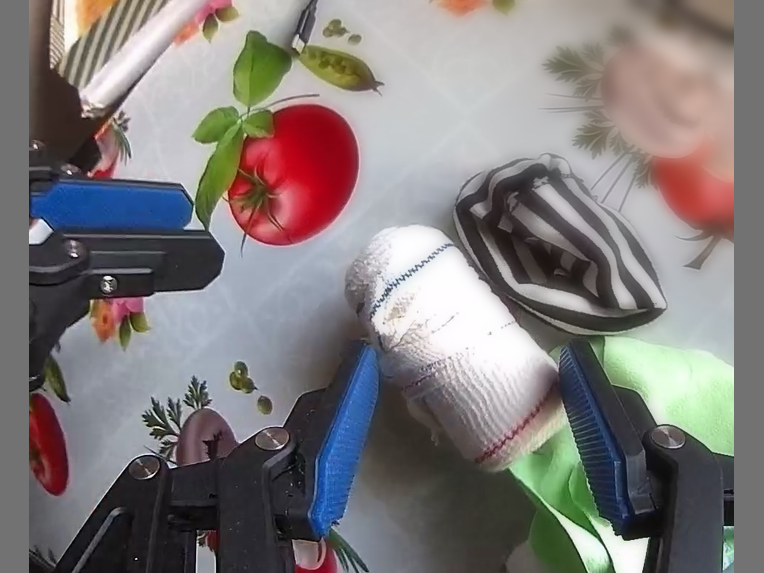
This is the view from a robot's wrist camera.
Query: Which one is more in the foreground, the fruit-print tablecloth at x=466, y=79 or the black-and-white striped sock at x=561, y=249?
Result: the black-and-white striped sock
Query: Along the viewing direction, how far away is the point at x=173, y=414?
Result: 0.196 m
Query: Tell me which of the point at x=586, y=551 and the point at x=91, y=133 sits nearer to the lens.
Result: the point at x=586, y=551
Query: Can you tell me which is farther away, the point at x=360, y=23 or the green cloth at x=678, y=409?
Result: the point at x=360, y=23
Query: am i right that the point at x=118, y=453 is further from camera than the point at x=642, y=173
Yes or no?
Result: yes
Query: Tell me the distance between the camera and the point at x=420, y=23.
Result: 0.190 m
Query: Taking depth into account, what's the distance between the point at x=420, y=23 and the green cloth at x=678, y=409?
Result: 0.197 m
